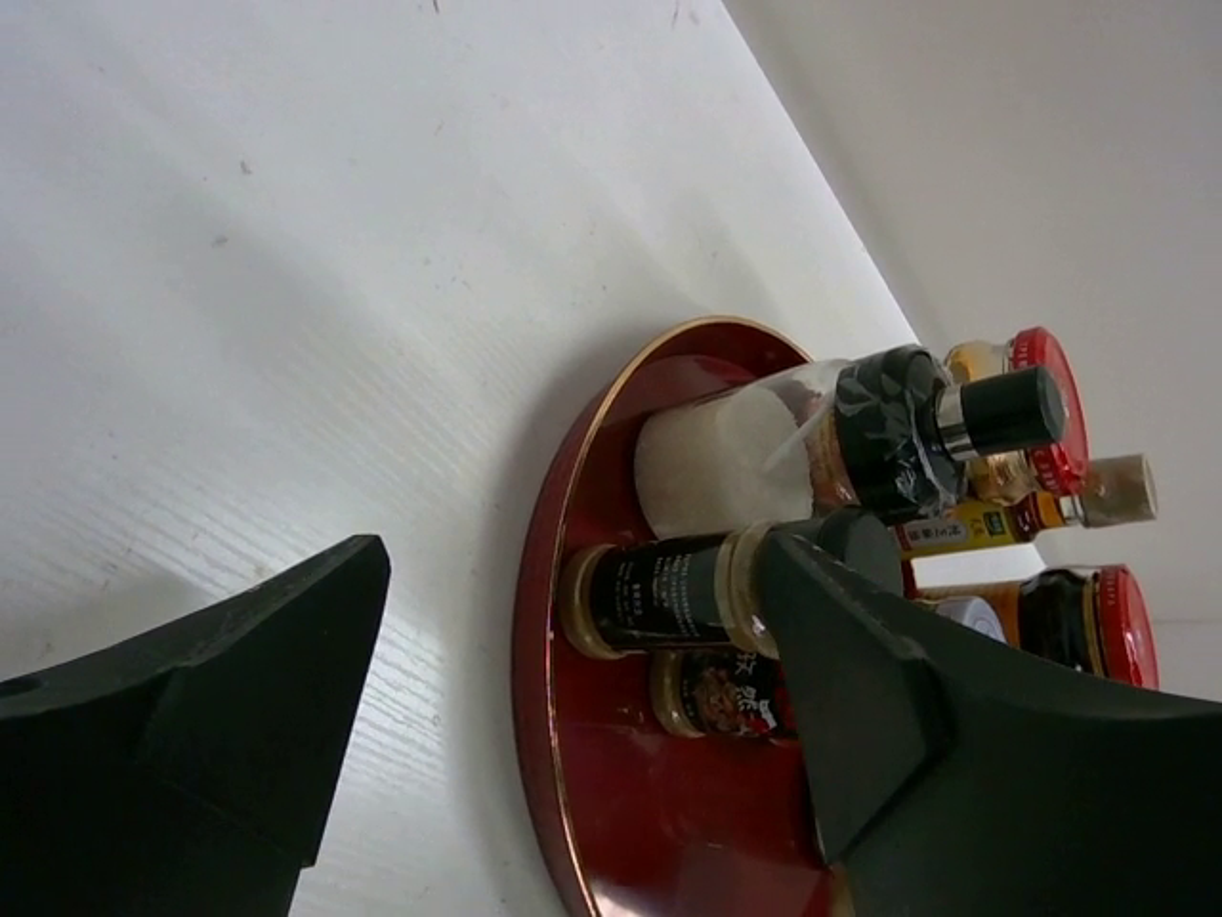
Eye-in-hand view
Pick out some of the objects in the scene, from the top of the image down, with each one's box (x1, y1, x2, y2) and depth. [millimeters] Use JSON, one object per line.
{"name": "red round tray", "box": [512, 317, 831, 917], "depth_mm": 263}
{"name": "small sauce bottle", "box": [945, 327, 1088, 504], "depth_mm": 262}
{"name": "small sauce bottle", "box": [634, 346, 1064, 539], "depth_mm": 226}
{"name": "white salt container", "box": [634, 361, 846, 539], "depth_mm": 261}
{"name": "small sauce bottle", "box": [894, 455, 1157, 560], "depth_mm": 298}
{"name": "small sauce bottle", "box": [558, 508, 903, 659], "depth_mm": 219}
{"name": "small sauce bottle", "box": [920, 565, 1159, 688], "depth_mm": 305}
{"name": "small sauce bottle", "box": [651, 596, 1004, 741], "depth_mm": 267}

